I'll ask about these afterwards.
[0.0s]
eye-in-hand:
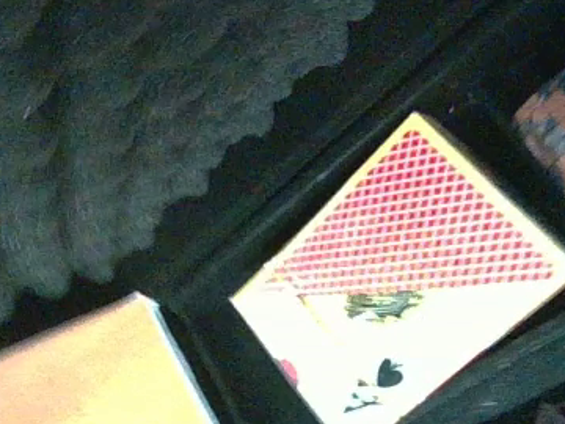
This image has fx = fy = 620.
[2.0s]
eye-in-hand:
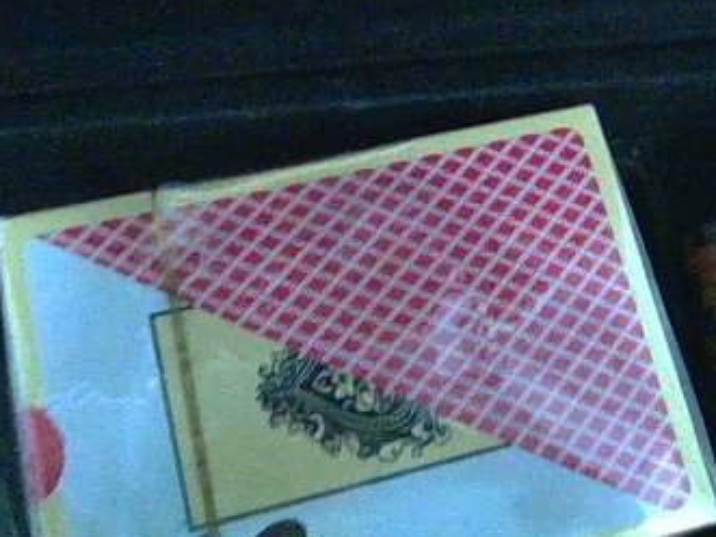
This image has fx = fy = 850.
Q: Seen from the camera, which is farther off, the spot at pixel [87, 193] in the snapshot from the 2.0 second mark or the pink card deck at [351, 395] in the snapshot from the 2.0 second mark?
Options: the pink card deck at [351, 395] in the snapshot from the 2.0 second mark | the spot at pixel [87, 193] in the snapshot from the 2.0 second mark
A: the spot at pixel [87, 193] in the snapshot from the 2.0 second mark
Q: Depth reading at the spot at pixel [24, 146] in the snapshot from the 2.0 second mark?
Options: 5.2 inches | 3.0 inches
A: 5.2 inches
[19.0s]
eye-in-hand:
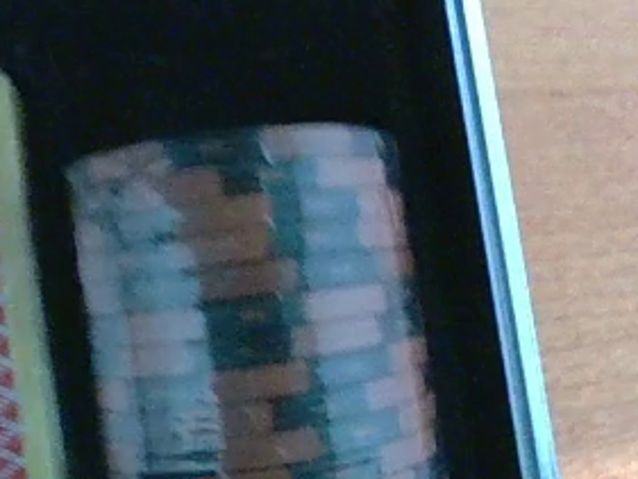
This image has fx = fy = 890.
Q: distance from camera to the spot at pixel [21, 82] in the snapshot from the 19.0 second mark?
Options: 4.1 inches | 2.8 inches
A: 4.1 inches
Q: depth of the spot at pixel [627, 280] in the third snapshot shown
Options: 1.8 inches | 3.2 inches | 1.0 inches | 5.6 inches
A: 5.6 inches
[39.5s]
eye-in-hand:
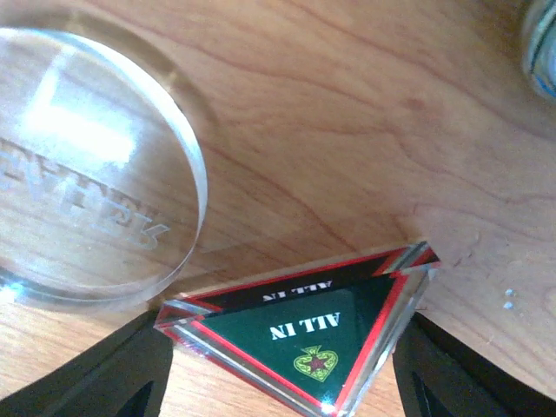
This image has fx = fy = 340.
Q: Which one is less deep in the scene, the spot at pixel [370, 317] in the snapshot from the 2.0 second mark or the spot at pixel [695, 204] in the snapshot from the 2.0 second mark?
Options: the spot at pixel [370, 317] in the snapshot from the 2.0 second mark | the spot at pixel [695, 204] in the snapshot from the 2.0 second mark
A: the spot at pixel [370, 317] in the snapshot from the 2.0 second mark
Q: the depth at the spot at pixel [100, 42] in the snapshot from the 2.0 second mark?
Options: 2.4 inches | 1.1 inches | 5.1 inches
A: 5.1 inches
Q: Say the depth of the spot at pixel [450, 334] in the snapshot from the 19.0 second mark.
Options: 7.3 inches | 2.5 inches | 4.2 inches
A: 4.2 inches
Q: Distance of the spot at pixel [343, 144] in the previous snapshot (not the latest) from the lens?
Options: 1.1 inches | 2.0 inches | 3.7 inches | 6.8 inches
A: 3.7 inches
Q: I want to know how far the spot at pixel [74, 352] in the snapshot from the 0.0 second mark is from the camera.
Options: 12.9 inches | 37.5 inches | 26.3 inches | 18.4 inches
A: 12.9 inches
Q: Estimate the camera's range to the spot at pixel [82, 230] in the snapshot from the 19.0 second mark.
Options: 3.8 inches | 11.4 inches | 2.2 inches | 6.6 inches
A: 3.8 inches
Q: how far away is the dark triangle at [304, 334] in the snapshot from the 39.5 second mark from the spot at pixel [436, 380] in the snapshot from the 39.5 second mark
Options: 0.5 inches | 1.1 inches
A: 1.1 inches
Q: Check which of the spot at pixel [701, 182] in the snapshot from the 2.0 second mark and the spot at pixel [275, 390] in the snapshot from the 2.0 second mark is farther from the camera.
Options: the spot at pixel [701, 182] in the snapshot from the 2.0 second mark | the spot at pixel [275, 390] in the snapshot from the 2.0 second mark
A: the spot at pixel [701, 182] in the snapshot from the 2.0 second mark
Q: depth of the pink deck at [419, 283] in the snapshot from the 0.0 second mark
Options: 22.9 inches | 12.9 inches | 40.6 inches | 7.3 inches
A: 7.3 inches
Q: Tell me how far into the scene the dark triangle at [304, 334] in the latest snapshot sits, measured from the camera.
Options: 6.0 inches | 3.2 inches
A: 3.2 inches
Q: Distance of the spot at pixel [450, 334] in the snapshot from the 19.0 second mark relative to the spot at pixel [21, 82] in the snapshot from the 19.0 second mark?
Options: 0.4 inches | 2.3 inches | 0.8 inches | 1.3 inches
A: 2.3 inches
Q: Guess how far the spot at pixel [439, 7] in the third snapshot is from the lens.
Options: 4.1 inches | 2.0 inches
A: 4.1 inches
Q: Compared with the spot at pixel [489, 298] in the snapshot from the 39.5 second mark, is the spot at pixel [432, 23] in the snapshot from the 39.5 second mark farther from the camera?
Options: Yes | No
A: No
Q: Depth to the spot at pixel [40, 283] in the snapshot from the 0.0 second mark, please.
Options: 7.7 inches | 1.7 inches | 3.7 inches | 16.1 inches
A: 7.7 inches
